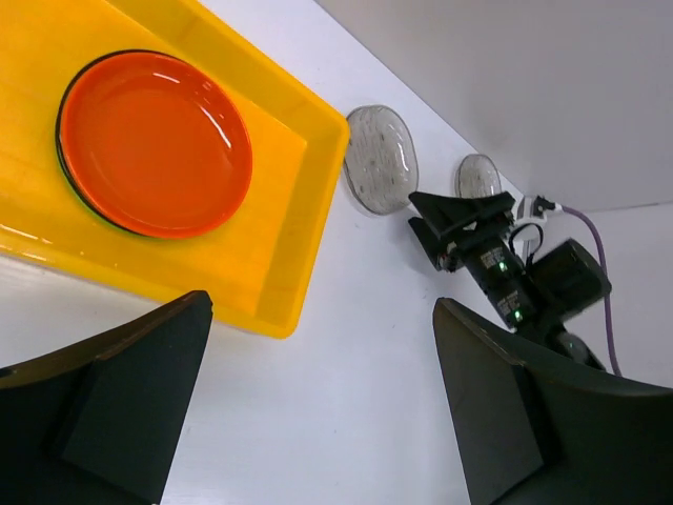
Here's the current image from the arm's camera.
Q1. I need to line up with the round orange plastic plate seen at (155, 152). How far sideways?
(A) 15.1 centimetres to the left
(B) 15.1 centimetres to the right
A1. A

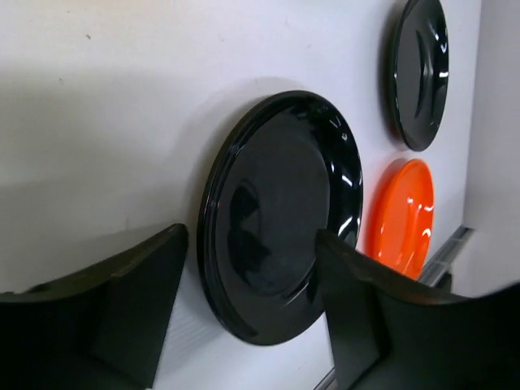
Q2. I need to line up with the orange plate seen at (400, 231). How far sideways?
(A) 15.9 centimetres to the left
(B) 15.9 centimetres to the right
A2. B

